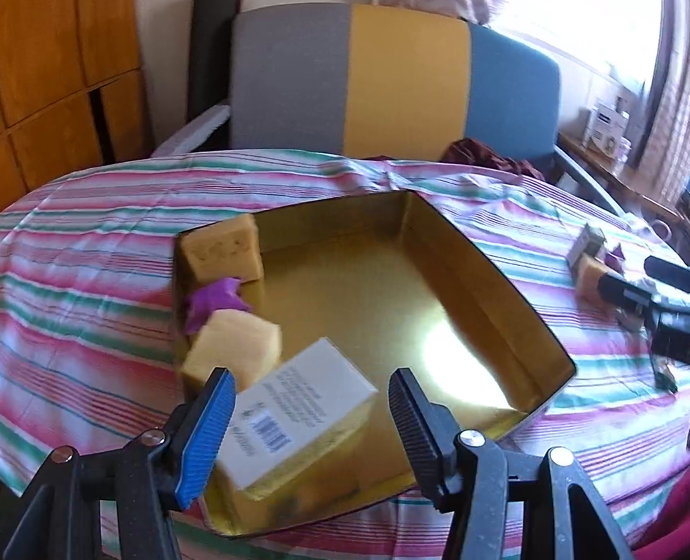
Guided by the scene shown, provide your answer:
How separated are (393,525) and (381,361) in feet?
0.440

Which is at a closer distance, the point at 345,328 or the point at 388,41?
the point at 345,328

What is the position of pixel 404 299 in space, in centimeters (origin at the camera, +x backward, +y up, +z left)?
(-31.8, -1.9, -5.8)

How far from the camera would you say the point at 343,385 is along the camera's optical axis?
0.182 meters

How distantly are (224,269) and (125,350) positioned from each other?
0.124 meters

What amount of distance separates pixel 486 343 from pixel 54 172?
1.148m

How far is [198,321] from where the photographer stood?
0.244 metres

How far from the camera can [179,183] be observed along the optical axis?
46.7 cm

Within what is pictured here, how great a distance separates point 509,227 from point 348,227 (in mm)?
260

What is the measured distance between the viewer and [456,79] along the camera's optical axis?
0.838 metres

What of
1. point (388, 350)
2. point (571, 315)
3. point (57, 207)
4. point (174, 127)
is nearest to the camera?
point (388, 350)

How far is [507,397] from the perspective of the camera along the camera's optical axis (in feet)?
0.805

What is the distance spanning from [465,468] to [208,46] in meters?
1.239

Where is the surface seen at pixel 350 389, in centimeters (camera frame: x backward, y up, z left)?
(-18.1, -6.3, -0.4)

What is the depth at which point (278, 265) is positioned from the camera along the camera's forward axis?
33.8 centimetres

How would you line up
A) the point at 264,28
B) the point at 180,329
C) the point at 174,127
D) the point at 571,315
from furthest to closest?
the point at 174,127
the point at 264,28
the point at 571,315
the point at 180,329

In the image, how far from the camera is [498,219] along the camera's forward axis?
0.457 metres

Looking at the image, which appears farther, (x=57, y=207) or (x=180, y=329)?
(x=57, y=207)

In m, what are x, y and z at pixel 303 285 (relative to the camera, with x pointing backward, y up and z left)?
(-0.321, -0.005, 0.041)

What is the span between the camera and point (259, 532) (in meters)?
0.124

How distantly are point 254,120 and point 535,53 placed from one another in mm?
997

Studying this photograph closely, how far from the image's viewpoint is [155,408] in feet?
0.690

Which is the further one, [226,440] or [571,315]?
[571,315]
